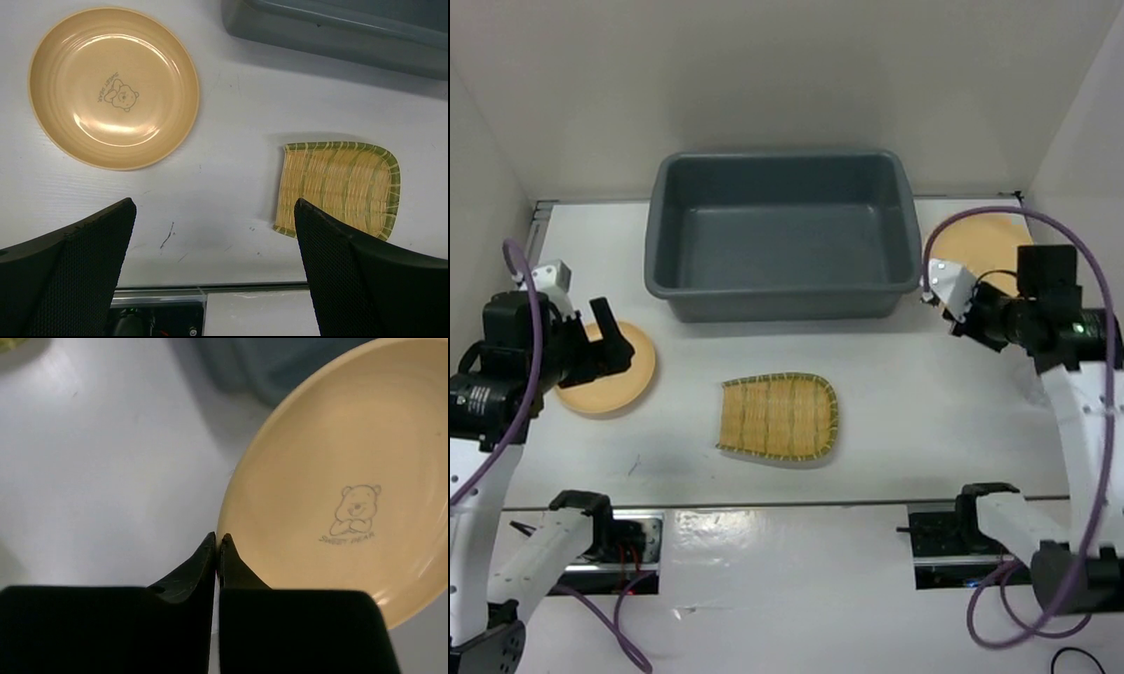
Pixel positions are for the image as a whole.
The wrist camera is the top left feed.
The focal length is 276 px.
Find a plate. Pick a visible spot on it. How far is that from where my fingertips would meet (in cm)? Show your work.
Where the fingertips would meet: pixel (212, 201), depth ≈ 14.9 cm
Plate: pixel (114, 88), depth ≈ 35.0 cm
Ahead = object depth − fingertip depth = 35.0 − 14.9 = 20.1 cm
Right of the fingertips ≈ -13.4 cm
Down from the fingertips ≈ -12.2 cm
Straight-line distance = √(ahead² + right² + down²) = √(20.1² + (-13.4)² + (-12.2)²) = 27.1 cm
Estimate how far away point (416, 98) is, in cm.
48.1
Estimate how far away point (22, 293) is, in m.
0.066
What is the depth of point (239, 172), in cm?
40.2
